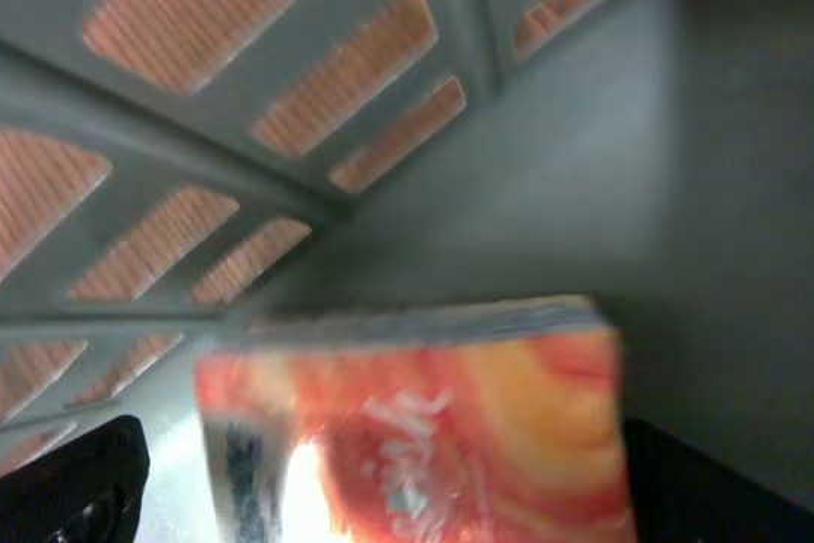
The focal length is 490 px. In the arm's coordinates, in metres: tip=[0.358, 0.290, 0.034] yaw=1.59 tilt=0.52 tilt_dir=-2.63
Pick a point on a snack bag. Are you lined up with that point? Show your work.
Snack bag: pixel (410, 427)
Going straight down, the gripper lands at: (371, 445)
Offset right in the image ≈ 0.011 m
Offset up in the image ≈ 0.011 m
Image right, in the arm's axes = (cos(yaw), sin(yaw)) = (cos(1.59), sin(1.59)) = (-0.019, 1.000)
Image up, in the arm's axes = (-sin(yaw), cos(yaw)) = (-1.000, -0.019)
Move = offset right × image right + offset up × image up = 0.011 × (-0.019, 1.000) + 0.011 × (-1.000, -0.019) = (-0.011, 0.011) m
Target = tip + move = (0.358, 0.290) + (-0.011, 0.011) = (0.347, 0.301) m
Length of the move = √((-0.011)² + 0.011²) = 0.016 m
Lined up (within 0.02 m)? 0.016 < 0.02, so yes
